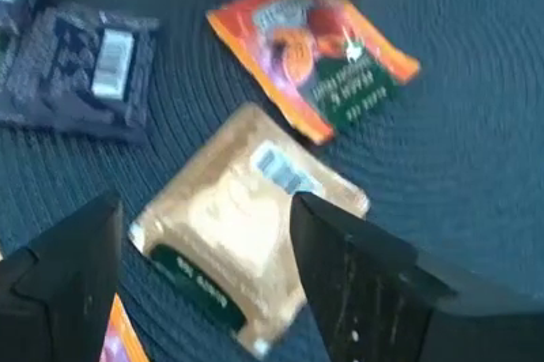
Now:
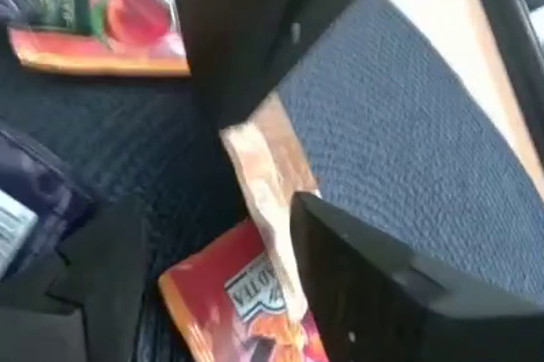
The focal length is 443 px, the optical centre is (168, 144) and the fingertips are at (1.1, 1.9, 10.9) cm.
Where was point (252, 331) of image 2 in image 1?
[271, 37]
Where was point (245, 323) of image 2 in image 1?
[266, 33]
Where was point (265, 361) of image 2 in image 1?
[281, 55]
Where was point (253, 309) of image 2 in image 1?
[272, 26]
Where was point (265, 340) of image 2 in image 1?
[278, 46]
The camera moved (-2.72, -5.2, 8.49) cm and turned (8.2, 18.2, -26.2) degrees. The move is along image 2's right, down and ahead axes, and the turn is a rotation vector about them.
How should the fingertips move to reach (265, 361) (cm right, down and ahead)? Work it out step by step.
Same point in image 1: (281, 55)
Lens distortion: small
Without the rotation = (281, 55) rotated by (-8.2, -18.2, 26.2) degrees = (154, 145)
Shift in y = 145 − 361 = -216 px
Pixels from centre = 145 − 144 = 1 px
Depth = (focal length × move down − pixels from centre × move ahead) ÷ shift = (443 × (-5.2) − 1 × 8.49) ÷ (-216) = (-2303.6 − 8.49) ÷ (-216) = -2312.09 ÷ (-216) = 10.7 cm
Right of the camera = (x − centre x) × depth ÷ focal length = (265 − 168) × 10.7 ÷ 443 = 2.3 cm
Down from the camera = (y − centre y) × depth ÷ focal length = (361 − 144) × 10.7 ÷ 443 = 5.2 cm
Offset = (right, down, depth) − fingertips = (2.3, 5.2, 10.7) − (1.1, 1.9, 10.9) = (1.2, 3.3, -0.2) cm
Is that point where the fingertips would close? no
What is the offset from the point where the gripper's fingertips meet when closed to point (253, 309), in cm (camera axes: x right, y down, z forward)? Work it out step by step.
Same point in image 1: (272, 26)
Lens distortion: small
Without the rotation = (272, 26) rotated by (-8.2, -18.2, 26.2) degrees = (158, 117)
Shift in y = 117 − 309 = -192 px
Pixels from centre = 117 − 144 = -27 px
Depth = (focal length × move down − pixels from centre × move ahead) ÷ shift = (443 × (-5.2) − (-27) × 8.49) ÷ (-192) = (-2303.6 − (-229.23)) ÷ (-192) = -2074.37 ÷ (-192) = 10.8 cm
Right of the camera = (x − centre x) × depth ÷ focal length = (253 − 168) × 10.8 ÷ 443 = 2.1 cm
Down from the camera = (y − centre y) × depth ÷ focal length = (309 − 144) × 10.8 ÷ 443 = 4.0 cm
Offset = (right, down, depth) − fingertips = (2.1, 4.0, 10.8) − (1.1, 1.9, 10.9) = (1.0, 2.1, -0.1) cm
Is that point where the fingertips would close? no
